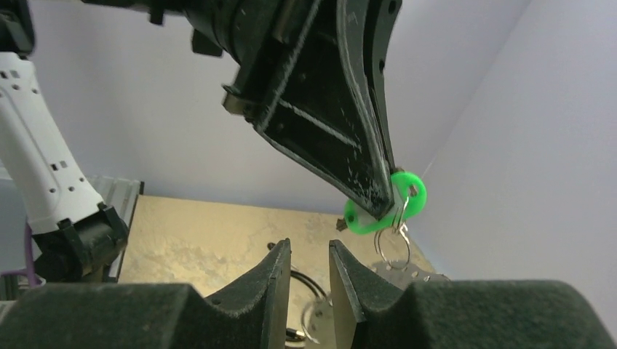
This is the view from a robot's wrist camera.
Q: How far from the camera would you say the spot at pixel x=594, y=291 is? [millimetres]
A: 550 millimetres
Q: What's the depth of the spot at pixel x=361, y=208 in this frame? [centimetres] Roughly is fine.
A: 17 centimetres
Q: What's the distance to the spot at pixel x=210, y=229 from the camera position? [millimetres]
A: 665 millimetres
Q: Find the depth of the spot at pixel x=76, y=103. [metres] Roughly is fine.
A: 0.58 metres
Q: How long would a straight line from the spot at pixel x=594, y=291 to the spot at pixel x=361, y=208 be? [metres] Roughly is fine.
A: 0.63 metres
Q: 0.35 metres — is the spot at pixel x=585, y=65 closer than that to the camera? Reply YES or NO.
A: NO
